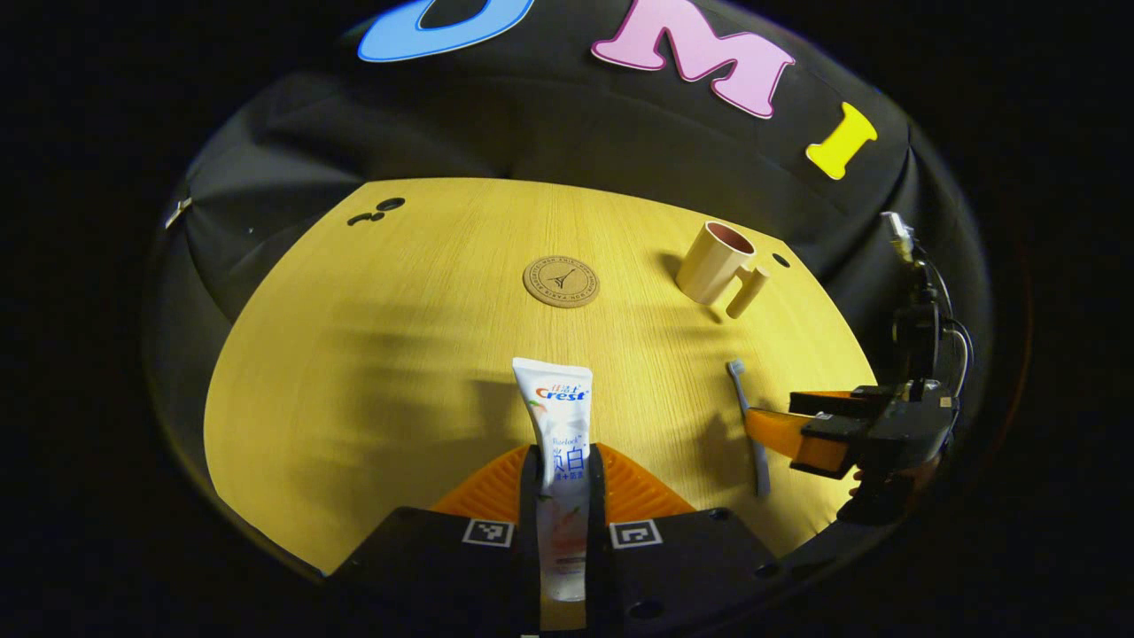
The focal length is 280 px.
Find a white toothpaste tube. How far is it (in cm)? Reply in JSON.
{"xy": [559, 434], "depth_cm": 12.2}
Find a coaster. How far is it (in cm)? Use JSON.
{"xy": [561, 282], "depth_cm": 33.3}
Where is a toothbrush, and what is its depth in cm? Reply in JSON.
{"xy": [760, 468], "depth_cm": 21.1}
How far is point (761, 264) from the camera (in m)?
0.485
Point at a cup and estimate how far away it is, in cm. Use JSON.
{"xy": [716, 262], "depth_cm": 30.1}
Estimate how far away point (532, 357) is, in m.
0.262
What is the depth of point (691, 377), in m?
0.285
